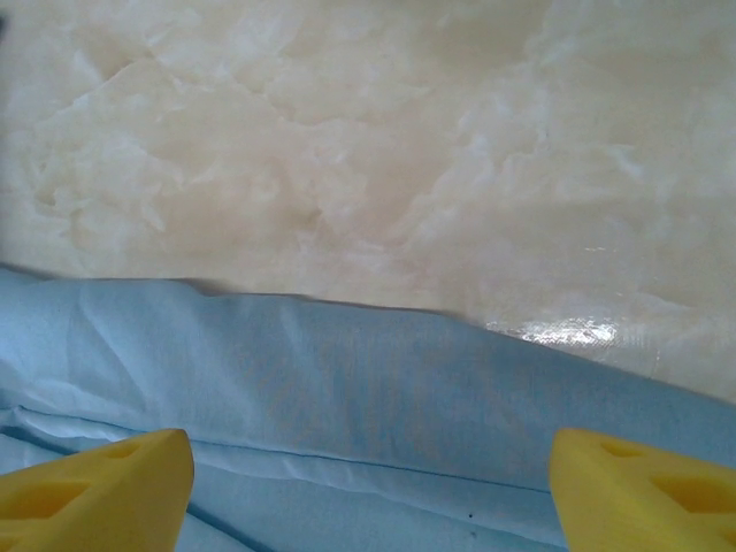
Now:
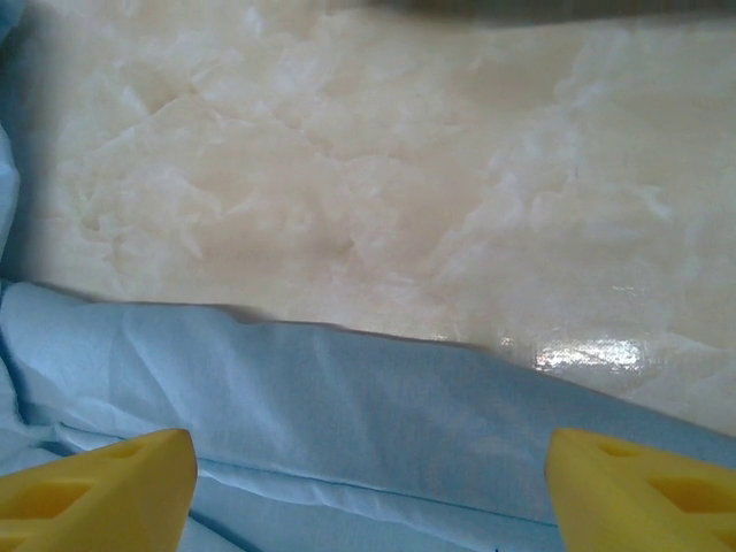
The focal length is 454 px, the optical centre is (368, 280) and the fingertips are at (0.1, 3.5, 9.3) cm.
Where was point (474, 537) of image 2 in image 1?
[449, 504]
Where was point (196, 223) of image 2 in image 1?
[157, 195]
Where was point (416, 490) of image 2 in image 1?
[389, 459]
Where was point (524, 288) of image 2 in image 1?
[496, 251]
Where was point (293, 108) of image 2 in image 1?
[255, 72]
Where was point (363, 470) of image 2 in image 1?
[334, 441]
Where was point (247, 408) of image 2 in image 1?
[214, 383]
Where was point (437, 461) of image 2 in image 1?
[410, 429]
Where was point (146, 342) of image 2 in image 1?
[106, 319]
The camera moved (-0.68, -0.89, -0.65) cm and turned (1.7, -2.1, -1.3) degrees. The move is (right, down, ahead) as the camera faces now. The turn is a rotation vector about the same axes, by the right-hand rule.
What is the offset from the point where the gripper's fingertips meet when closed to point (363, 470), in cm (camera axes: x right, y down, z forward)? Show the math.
In image 1: (334, 441)
Lens distortion: small, but the point shifts too little to triangulate reliably
Depth ≈ 19.5 cm
Right of the camera = (x − centre x) × depth / focal length = (363 − 368) × 19.5 / 454 = -0.2 cm
Down from the camera = (y − centre y) × depth / focal length = (470 − 280) × 19.5 / 454 = 8.2 cm
Offset = (right, down, depth) − fingertips = (-0.2, 8.2, 19.5) − (0.1, 3.5, 9.3) = (-0.3, 4.7, 10.2) cm
Would the fingertips close on that exact spot? no
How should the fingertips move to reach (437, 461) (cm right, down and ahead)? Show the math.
In image 1: (410, 429)
Lens distortion: small
Corrected for the turn = (410, 429) rotated by (-1.7, 2.1, 1.3) degrees = (424, 446)
Shift in y = 446 − 461 = -15 px
Pixels from centre = 446 − 280 = 166 px
Depth = (focal length × move down − pixels from centre × move ahead) / shift = (454 × (-0.89) − 166 × (-0.65)) / (-15) = (-404.06 − (-107.9)) / (-15) = -296.16 / (-15) = 19.7 cm
Right of the camera = (x − centre x) × depth / focal length = (437 − 368) × 19.7 / 454 = 3.0 cm
Down from the camera = (y − centre y) × depth / focal length = (461 − 280) × 19.7 / 454 = 7.9 cm
Offset = (right, down, depth) − fingertips = (3.0, 7.9, 19.7) − (0.1, 3.5, 9.3) = (2.9, 4.4, 10.4) cm
Would the fingertips close on that exact spot? no
